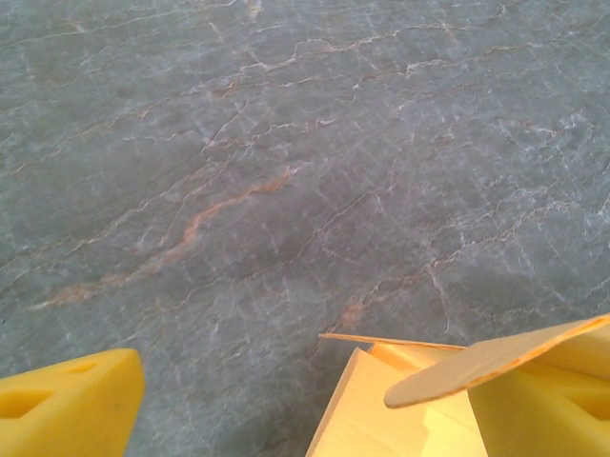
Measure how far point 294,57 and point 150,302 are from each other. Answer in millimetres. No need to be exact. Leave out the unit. 213
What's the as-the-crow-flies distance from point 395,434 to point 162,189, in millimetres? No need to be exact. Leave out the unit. 206
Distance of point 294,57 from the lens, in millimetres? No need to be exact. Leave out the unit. 298
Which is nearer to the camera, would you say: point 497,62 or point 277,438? point 277,438
